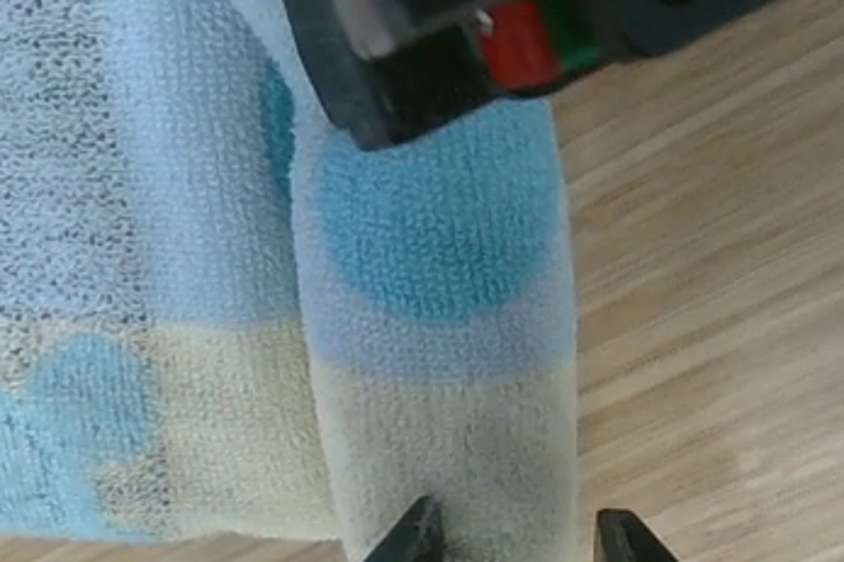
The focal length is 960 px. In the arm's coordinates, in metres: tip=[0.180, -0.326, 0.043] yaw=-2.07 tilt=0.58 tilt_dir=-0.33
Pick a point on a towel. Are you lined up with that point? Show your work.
Towel: at (98, 295)
Spot straight below the gripper: (533, 504)
Offset right in the picture ≈ -0.074 m
Offset up in the picture ≈ 0.034 m
Picture right, in the arm's axes = (cos(yaw), sin(yaw)) = (cos(-2.07), sin(-2.07)) = (-0.479, -0.878)
Picture up, in the arm's axes = (-sin(yaw), cos(yaw)) = (0.878, -0.479)
Move = offset right * picture right + offset up * picture up = -0.074 * (-0.479, -0.878) + 0.034 * (0.878, -0.479) = (0.065, 0.049) m
New position = tip + move = (0.180, -0.326) + (0.065, 0.049) = (0.245, -0.277) m
Length of the move = sqrt(0.065^2 + 0.049^2) = 0.081 m
Lined up (within 0.02 m)? 0.081 >= 0.02, so no
